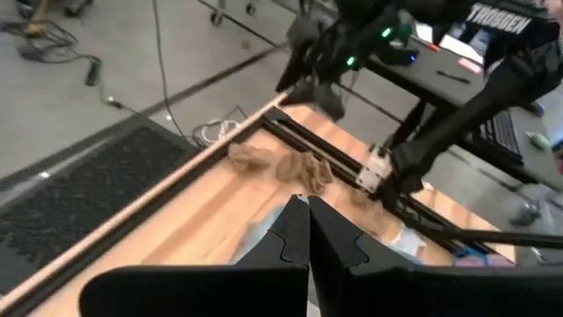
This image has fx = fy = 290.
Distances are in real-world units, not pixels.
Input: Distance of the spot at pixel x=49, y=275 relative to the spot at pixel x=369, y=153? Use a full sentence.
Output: The direct distance between the spot at pixel x=369, y=153 and the spot at pixel x=49, y=275 works out to 28.9 inches.
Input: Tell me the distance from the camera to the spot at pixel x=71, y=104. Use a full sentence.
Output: From the lens, the spot at pixel x=71, y=104 is about 68.3 inches away.
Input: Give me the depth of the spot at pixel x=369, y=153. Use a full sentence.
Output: The scene depth at the spot at pixel x=369, y=153 is 32.0 inches.
